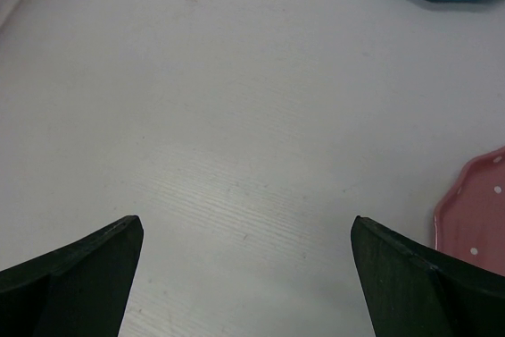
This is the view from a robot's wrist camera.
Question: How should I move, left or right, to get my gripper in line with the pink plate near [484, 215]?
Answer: Right for the pink plate near [484, 215].

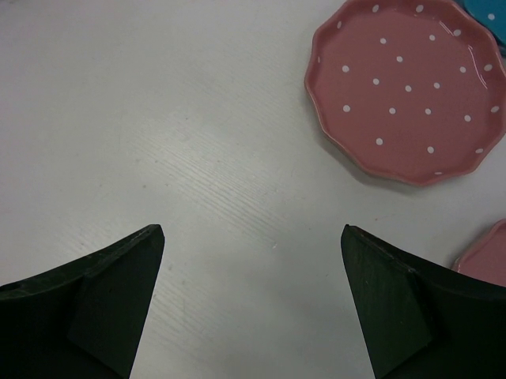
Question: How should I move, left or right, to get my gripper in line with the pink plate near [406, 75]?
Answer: Right for the pink plate near [406, 75].

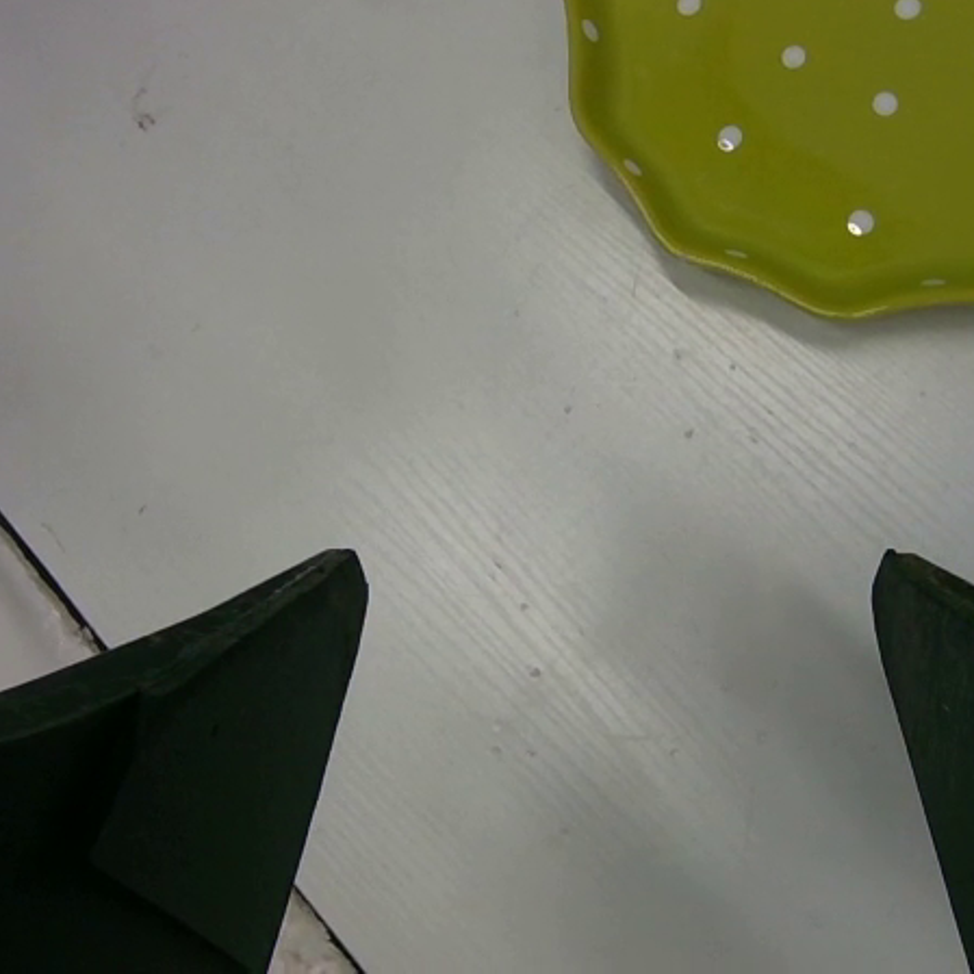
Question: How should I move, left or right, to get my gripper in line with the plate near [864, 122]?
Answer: Right for the plate near [864, 122].

